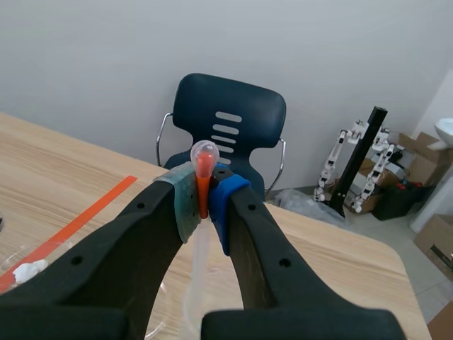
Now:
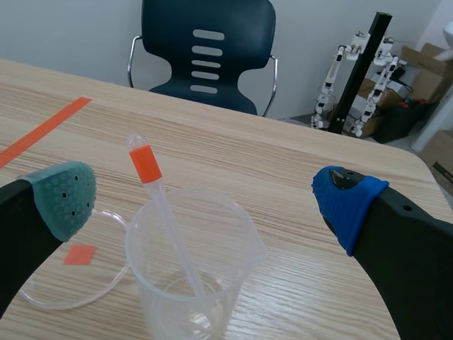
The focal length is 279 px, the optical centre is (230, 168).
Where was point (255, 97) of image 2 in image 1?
[264, 167]
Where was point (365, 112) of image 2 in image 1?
[365, 190]
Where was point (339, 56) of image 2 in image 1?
[341, 139]
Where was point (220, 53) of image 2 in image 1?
[236, 132]
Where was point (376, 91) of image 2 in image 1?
[374, 172]
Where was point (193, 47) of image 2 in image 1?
[214, 125]
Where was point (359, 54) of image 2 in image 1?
[359, 140]
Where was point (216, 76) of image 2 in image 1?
[231, 150]
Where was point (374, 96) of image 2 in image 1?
[373, 177]
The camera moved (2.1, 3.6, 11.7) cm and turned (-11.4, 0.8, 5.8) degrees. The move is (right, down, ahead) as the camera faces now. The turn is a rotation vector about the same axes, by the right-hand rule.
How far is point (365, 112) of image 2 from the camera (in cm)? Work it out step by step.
Same point in image 1: (365, 190)
Lens distortion: small
Without the rotation = (365, 190) rotated by (11.4, -0.8, -5.8) degrees = (360, 121)
Disparity in y = 121 - 112 = 9 px, too small to triangulate
Depth ~ 167.1 cm
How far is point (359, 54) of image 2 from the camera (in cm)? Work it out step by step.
Same point in image 1: (359, 140)
Lens distortion: small
Without the rotation = (359, 140) rotated by (11.4, -0.8, -5.8) degrees = (354, 69)
Disparity in y = 69 - 54 = 15 px
Pixels from centre = 69 - 168 = -99 px
Depth = (focal length * move down - pixels from centre * move ahead) / disparity = (279 * 3.6 - (-99) * 11.7) / 15 = (1004.4 - (-1158.3)) / 15 = 2162.7 / 15 = 144.2 cm
